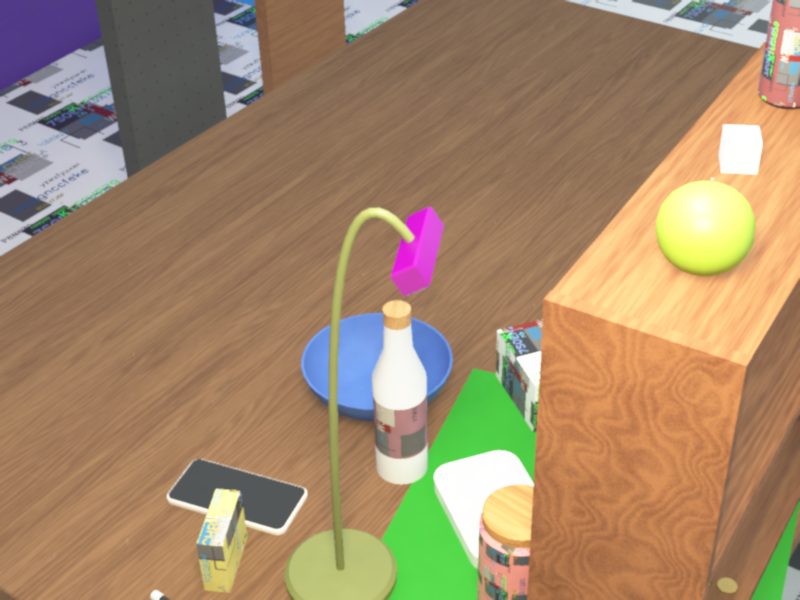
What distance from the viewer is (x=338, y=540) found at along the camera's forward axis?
1279 mm

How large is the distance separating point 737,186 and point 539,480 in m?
0.30

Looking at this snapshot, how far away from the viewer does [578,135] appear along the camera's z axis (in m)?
2.07

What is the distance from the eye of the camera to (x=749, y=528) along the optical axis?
4.419ft

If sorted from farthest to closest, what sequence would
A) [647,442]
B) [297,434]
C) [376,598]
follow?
[297,434] > [376,598] > [647,442]

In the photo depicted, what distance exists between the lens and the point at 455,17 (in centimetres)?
245.3

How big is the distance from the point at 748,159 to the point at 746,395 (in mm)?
245

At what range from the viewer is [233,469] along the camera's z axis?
4.746 feet

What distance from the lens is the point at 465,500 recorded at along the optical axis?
55.25 inches

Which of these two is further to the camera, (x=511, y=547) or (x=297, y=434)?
(x=297, y=434)

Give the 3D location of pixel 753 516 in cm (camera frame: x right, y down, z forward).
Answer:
(38.7, 23.7, 136.1)

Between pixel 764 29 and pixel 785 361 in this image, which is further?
pixel 764 29

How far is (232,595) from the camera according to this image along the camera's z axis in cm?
130.8

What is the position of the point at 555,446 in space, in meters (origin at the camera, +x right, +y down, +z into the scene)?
(0.126, 0.118, 1.005)

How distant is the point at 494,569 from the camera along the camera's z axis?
1.20 meters

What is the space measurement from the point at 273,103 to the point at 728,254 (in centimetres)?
139.2

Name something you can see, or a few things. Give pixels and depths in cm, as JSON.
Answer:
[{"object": "bottle", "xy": [399, 401], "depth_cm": 135.4}, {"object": "jar", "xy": [505, 543], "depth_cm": 117.3}]

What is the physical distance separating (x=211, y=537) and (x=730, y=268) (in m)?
0.62
